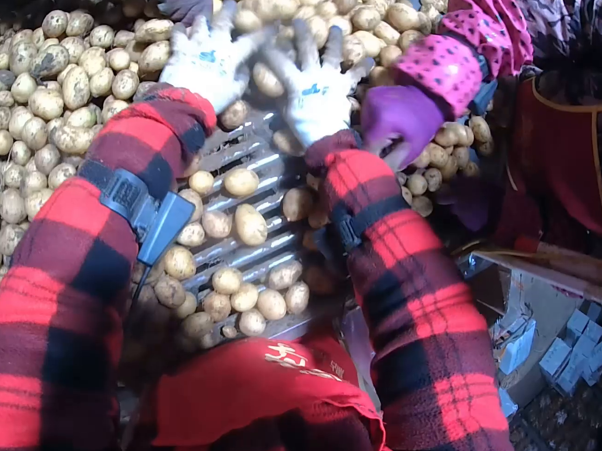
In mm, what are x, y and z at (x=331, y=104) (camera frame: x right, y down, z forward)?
(42, -154, 340)

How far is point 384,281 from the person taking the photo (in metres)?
0.25

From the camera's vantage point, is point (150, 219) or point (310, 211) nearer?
point (150, 219)

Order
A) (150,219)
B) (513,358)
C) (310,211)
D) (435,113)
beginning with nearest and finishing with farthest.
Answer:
(150,219) < (435,113) < (310,211) < (513,358)

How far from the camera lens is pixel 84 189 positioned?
171mm

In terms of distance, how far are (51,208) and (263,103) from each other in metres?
0.32

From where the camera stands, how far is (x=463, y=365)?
0.17 meters

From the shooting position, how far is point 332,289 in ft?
1.54

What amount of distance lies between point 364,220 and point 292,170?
17.9 centimetres

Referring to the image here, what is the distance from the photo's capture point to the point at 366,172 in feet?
0.95

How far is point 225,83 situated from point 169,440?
338 millimetres

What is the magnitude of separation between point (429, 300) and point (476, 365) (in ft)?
0.24

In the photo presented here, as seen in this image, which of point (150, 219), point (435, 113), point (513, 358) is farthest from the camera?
point (513, 358)

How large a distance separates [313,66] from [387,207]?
0.19 m

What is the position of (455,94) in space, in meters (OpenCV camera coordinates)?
(0.182, -0.150, 0.266)

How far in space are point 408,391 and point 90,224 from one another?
274 mm

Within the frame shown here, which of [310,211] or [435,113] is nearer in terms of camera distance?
[435,113]

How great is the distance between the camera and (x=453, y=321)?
201mm

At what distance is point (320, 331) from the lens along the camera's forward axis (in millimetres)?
487

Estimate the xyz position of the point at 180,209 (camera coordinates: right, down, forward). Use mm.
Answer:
(-108, -15, 239)

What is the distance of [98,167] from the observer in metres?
0.19

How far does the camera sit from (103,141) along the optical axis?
0.631 ft
